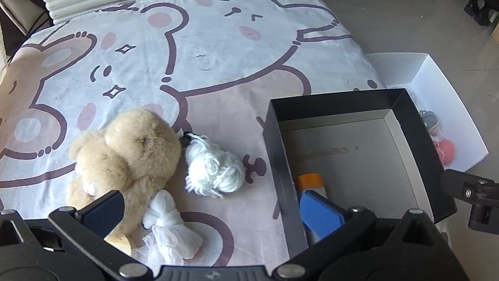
### Going by the picture, should the tan plush bear be shifted left or right to make it more off-centre?
left

### If a laser pointer held at the white yarn ball put its dot on the tan plush bear, in which direction across the image was it shining, right or left?
left

### Suppose the right side of the image were blacked out. Would the part of the knotted white cloth at pixel (171, 231) be hidden?
no

